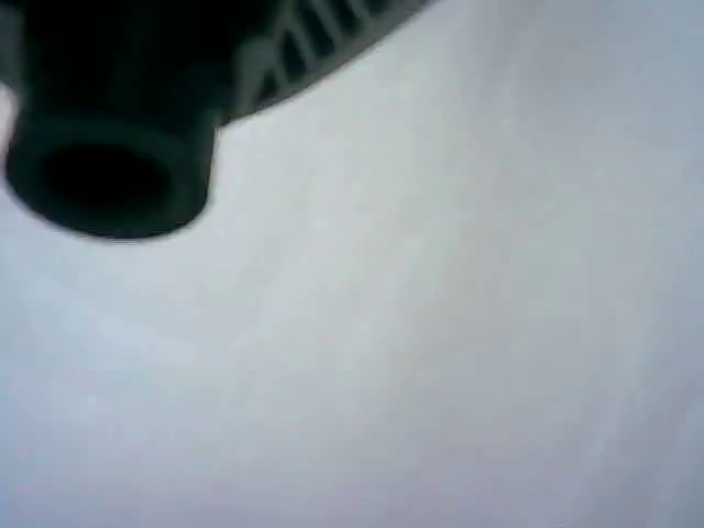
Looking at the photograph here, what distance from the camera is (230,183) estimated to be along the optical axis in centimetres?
22.2

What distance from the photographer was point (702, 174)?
221 millimetres

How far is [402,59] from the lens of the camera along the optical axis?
21.1 cm
